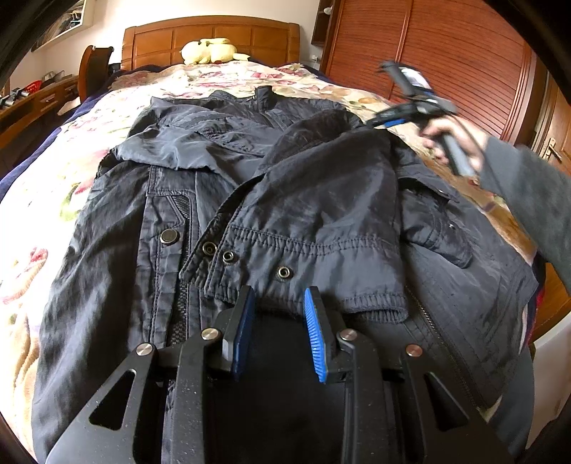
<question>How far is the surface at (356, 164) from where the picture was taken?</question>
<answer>About 21.0 cm</answer>
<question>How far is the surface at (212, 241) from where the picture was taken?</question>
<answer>About 14.3 cm</answer>
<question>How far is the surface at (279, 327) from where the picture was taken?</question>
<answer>About 11.7 cm</answer>
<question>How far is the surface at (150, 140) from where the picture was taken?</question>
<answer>About 24.3 cm</answer>
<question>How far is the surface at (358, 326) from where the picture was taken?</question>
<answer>About 11.4 cm</answer>
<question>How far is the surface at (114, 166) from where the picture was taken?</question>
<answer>About 21.6 cm</answer>
